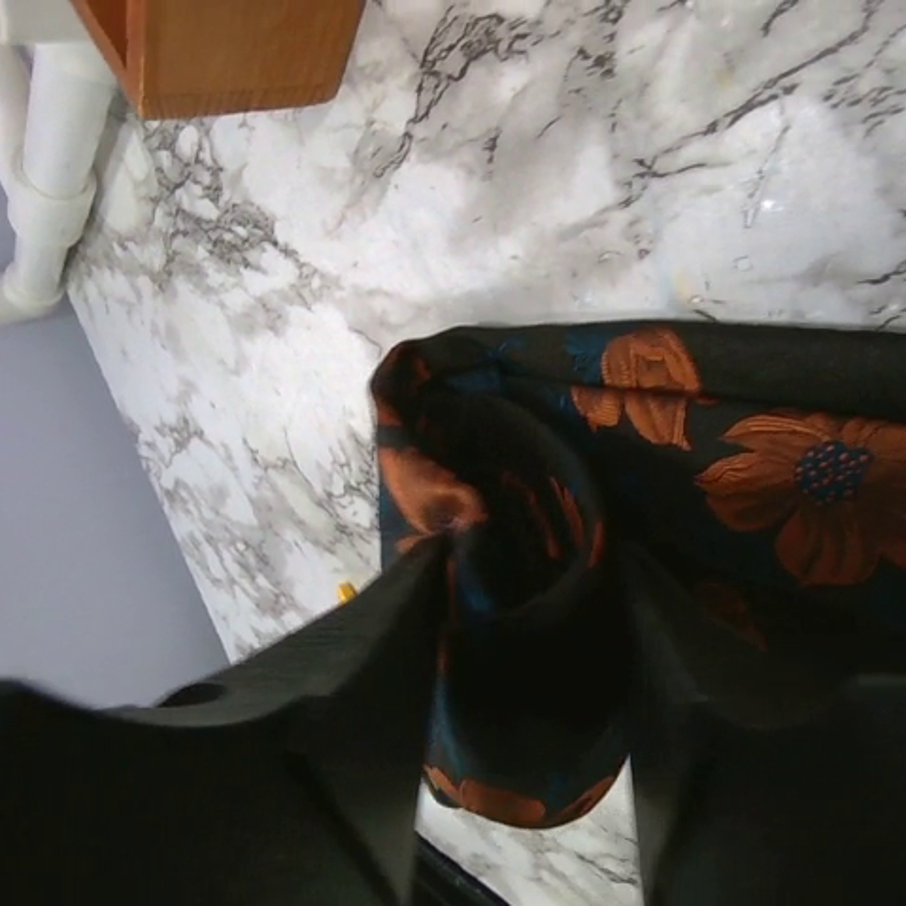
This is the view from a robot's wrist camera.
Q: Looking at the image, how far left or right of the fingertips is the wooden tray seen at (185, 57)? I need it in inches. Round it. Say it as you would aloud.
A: three inches left
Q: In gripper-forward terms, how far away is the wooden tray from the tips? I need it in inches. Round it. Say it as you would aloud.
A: three inches
